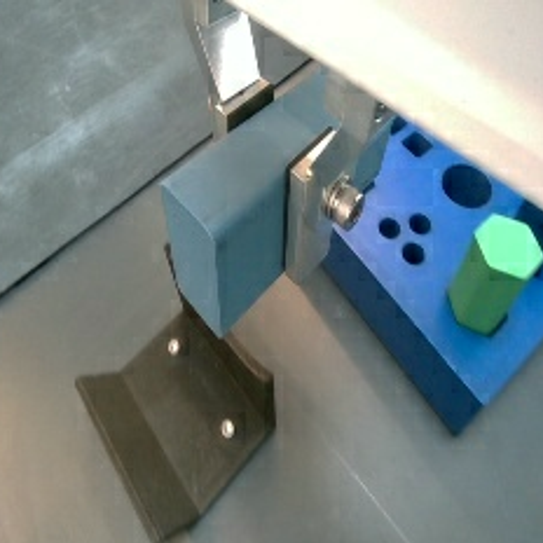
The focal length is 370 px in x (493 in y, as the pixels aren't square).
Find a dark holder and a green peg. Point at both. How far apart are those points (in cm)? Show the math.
Dark holder: at (181, 424), depth ≈ 29.4 cm
Green peg: at (502, 270), depth ≈ 22.5 cm
Difference across the image ≈ 23.2 cm
Depth difference = 29.4 - 22.5 = 6.9 cm
Total distance = √(difference across the image² + depth difference²) = √(23.2² + 6.9²) = 24.2 cm
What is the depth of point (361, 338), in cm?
32.4
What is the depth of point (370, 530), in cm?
25.9
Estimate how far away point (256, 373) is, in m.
0.24
